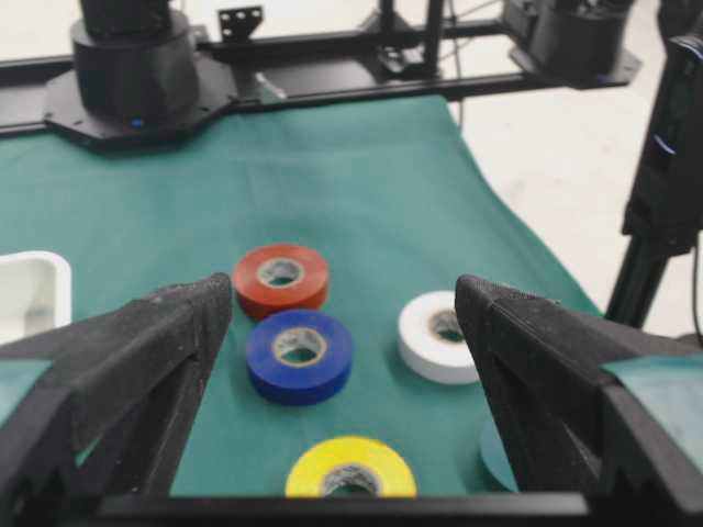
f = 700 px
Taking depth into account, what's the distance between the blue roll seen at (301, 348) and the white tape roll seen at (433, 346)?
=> 9.5 cm
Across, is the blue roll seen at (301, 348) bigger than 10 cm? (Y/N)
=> N
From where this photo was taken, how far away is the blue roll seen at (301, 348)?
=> 50.9 cm
